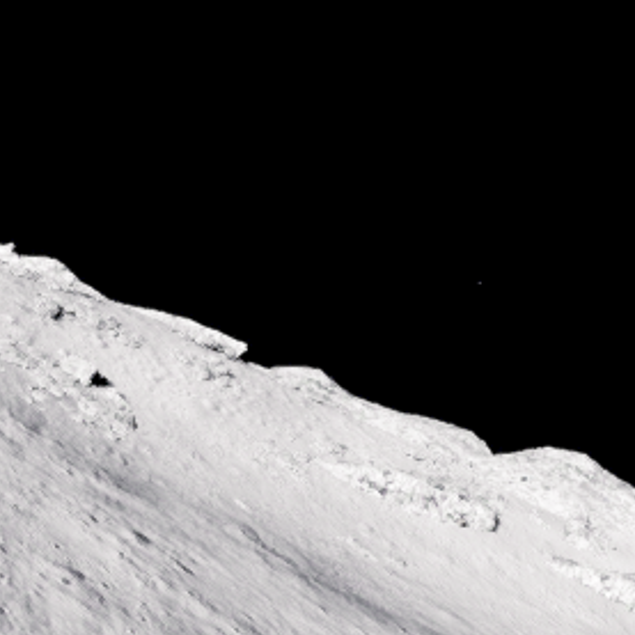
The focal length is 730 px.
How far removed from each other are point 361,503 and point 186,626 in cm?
2907

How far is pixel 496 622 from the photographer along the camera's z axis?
38.7 meters

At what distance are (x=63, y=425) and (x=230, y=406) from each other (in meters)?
17.1

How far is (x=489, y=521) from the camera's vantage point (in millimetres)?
50734

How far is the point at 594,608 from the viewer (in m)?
45.5

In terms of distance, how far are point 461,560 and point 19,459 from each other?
2843 centimetres

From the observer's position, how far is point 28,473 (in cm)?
2654

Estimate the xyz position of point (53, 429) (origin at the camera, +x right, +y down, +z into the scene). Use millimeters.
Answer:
(-13186, 5685, 35253)

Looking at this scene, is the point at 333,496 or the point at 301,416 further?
the point at 301,416

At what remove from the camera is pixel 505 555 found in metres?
48.4

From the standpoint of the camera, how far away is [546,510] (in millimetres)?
59415

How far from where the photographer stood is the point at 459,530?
163 ft

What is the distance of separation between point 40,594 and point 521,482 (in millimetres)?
50868

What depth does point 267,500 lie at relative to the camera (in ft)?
137

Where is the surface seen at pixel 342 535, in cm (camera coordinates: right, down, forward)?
(124, 1261, 4220)

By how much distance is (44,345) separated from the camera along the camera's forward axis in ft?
149

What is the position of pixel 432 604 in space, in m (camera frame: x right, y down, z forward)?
(5.55, 14.49, 37.35)

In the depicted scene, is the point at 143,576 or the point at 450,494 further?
the point at 450,494

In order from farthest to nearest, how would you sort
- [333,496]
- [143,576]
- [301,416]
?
[301,416] > [333,496] > [143,576]

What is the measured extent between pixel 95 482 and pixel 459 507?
28.1m

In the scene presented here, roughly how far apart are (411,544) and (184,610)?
26676mm

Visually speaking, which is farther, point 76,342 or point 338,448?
point 338,448

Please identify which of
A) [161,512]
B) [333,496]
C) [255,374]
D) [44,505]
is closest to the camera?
[44,505]
